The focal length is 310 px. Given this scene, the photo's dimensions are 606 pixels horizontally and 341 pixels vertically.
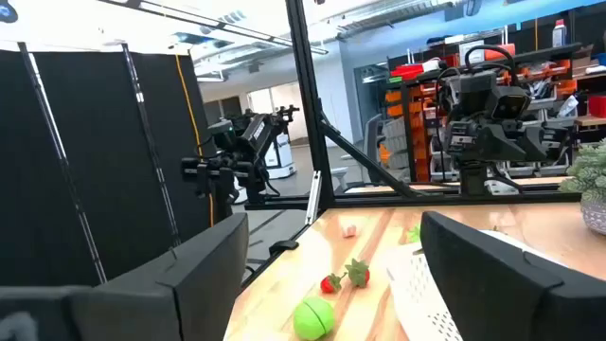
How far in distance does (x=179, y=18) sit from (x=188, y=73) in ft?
3.953

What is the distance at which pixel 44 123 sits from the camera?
1745 millimetres

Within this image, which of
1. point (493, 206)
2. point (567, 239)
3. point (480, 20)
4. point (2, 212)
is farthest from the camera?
point (480, 20)

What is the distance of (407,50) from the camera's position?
453.4 centimetres

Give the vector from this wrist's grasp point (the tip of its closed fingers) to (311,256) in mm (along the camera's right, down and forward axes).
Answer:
(4, 141, 475)

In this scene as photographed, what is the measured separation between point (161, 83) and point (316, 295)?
2.353 metres

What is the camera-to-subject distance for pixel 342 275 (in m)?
0.496

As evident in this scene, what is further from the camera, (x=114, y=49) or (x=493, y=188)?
(x=114, y=49)

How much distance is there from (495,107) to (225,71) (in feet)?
15.210

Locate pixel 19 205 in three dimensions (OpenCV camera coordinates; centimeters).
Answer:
(-153.3, 17.5, 162.9)

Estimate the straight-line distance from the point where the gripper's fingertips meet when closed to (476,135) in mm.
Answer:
477

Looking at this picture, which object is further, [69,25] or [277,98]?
[277,98]

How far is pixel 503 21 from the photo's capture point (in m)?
4.069

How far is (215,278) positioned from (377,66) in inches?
198.35

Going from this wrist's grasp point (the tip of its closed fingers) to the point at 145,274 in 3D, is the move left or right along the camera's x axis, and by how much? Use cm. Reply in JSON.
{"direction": "left", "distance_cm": 4.3}

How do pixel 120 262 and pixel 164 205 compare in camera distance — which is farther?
pixel 164 205

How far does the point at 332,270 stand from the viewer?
514 mm

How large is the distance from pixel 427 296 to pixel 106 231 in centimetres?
215.0

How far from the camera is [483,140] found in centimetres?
49.1

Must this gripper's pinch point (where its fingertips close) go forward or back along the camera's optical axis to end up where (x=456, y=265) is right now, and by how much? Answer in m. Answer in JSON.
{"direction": "back", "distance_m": 0.026}

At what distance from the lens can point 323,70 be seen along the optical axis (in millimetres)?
4809

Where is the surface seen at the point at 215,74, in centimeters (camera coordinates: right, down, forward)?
(-134.7, -148.8, 462.4)

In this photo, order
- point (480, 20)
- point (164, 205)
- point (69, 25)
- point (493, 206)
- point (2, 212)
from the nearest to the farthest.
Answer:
point (493, 206) < point (2, 212) < point (164, 205) < point (69, 25) < point (480, 20)

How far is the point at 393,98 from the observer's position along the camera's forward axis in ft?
8.897

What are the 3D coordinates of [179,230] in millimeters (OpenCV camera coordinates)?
(-968, 451, 2365)

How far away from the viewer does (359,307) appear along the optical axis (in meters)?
0.407

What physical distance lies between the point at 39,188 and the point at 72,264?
48.2 cm
